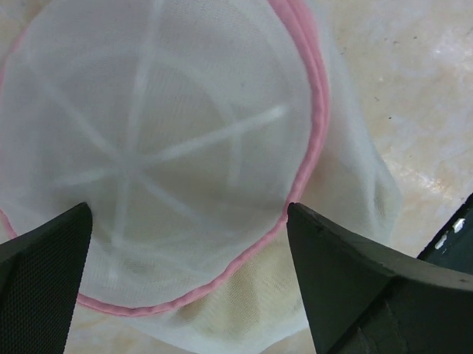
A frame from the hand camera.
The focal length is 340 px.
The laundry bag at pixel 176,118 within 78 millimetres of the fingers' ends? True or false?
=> True
